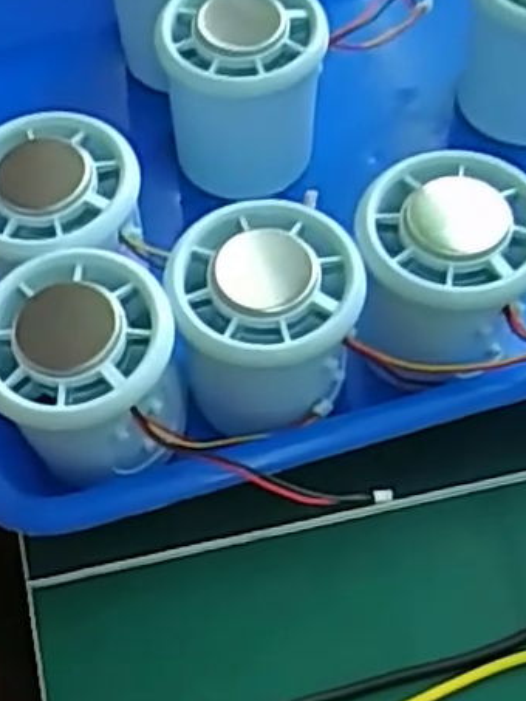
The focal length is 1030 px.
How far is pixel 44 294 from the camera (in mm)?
291

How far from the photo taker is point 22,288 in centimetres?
29.4

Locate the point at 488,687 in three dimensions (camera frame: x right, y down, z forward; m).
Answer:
(0.065, 0.097, 0.290)

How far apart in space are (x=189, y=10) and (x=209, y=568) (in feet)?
0.611

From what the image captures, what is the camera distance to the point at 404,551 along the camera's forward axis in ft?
1.054

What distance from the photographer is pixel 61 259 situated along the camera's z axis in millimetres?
297

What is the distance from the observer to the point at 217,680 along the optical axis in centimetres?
31.7

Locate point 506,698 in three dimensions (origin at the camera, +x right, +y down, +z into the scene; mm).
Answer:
(71, 100, 289)

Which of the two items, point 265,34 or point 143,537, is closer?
point 143,537

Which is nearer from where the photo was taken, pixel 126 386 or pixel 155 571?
pixel 126 386

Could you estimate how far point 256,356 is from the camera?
0.932ft

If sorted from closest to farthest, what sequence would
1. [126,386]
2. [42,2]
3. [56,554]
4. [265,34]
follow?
1. [126,386]
2. [56,554]
3. [265,34]
4. [42,2]

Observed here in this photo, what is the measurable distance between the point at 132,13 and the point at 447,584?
22.9 centimetres

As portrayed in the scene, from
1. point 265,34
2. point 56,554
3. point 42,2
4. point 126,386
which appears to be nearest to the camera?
point 126,386

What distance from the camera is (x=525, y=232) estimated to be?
0.304m

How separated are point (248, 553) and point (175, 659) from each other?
0.041 meters

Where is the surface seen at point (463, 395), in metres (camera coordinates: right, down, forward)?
(0.059, 0.014, 0.308)

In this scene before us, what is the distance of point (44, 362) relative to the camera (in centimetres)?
27.8

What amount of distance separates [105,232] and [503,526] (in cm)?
15.4

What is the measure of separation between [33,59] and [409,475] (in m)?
0.240

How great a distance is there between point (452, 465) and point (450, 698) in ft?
0.237

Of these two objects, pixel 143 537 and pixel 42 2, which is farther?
pixel 42 2

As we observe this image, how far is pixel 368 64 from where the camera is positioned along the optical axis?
0.429 metres
